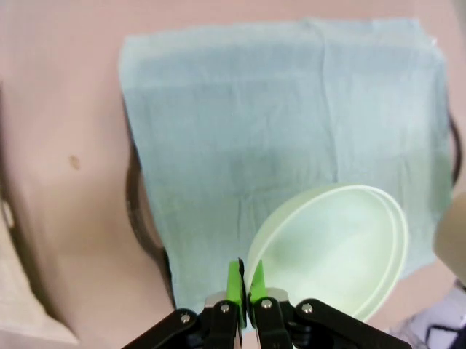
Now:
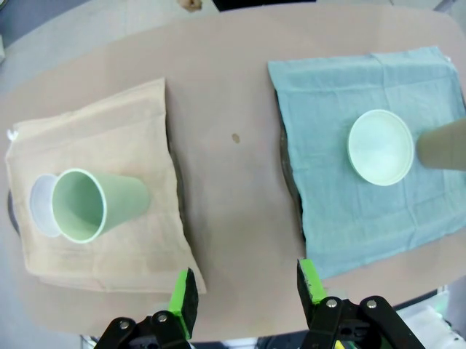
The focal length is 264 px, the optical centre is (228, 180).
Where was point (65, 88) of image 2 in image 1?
out of view
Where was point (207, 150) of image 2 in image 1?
[38, 183]
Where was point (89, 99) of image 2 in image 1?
out of view
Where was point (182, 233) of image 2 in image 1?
[28, 291]
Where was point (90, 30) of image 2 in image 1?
out of view
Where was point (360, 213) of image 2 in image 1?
hidden
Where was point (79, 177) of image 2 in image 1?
out of view
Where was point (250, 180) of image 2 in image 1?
[98, 225]
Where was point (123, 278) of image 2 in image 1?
out of view
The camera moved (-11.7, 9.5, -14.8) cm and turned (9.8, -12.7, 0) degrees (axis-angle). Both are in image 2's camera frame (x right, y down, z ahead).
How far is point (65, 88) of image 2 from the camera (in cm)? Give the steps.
Same point in image 1: out of view, so can't triangulate
Depth by eye ≈ 41.0 cm
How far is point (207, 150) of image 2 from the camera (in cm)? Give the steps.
Same point in image 1: (38, 183)
Lens distortion: too large to triangulate
Depth by eye ≈ 42.2 cm
